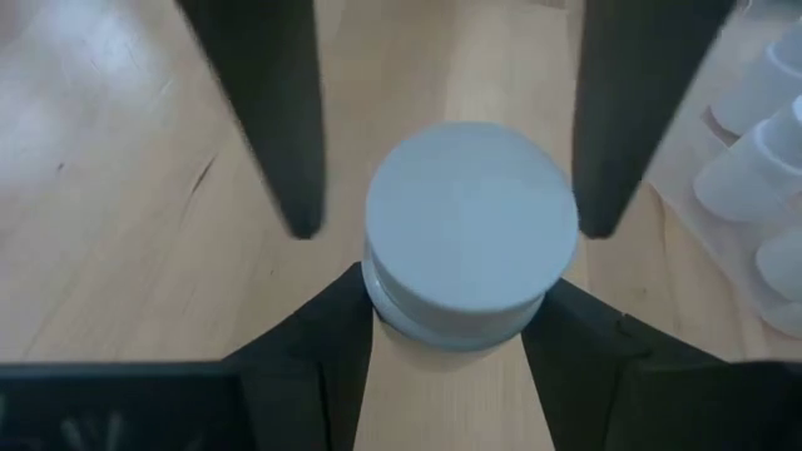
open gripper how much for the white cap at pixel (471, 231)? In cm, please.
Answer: 3.6 centimeters
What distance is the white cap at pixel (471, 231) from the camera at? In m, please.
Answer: 0.072 meters
